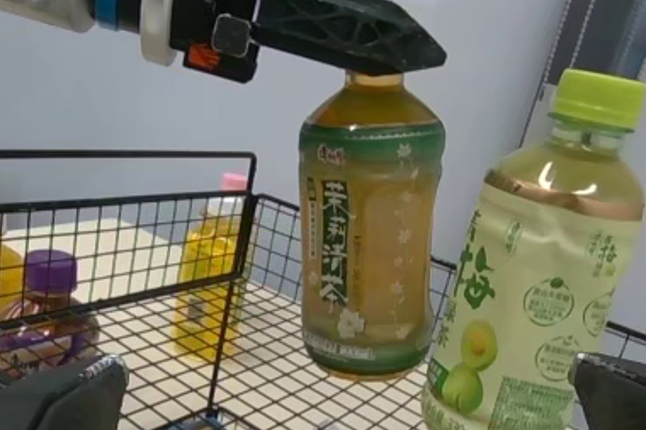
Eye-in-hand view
1. What's smaller in real life, the green-capped bottle at (555, 230) or the lime cap at (599, 99)?
lime cap
2. Up or down: where is the lime cap at (599, 99) in the image relative to the green-capped bottle at (555, 230)?
up
3. Tell me whether the lime cap at (599, 99) needs to go down or up in the image to reach the purple-capped bottle at (51, 344).
down
4. Moving the green-capped bottle at (555, 230) toward the purple-capped bottle at (51, 344): is that a move to the left or to the right in this view?
left
